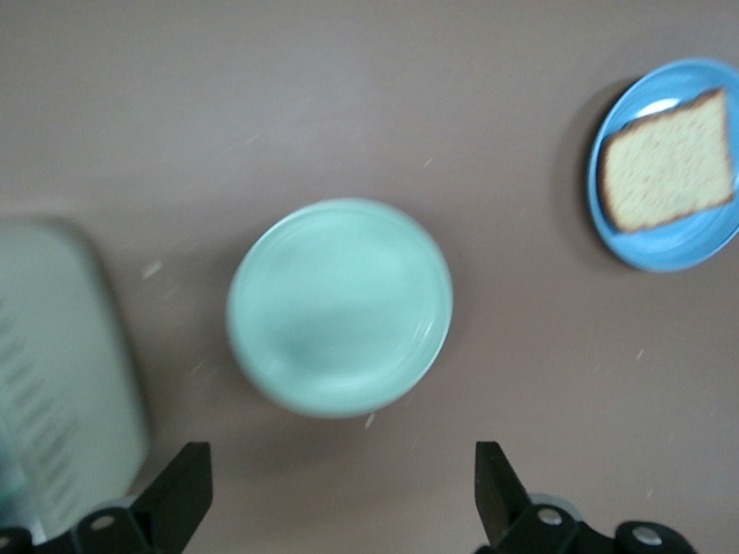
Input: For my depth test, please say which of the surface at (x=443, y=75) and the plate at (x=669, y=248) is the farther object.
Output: plate at (x=669, y=248)
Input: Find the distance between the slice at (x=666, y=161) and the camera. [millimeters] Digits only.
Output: 426
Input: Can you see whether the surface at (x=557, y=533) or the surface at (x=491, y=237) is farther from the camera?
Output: surface at (x=491, y=237)
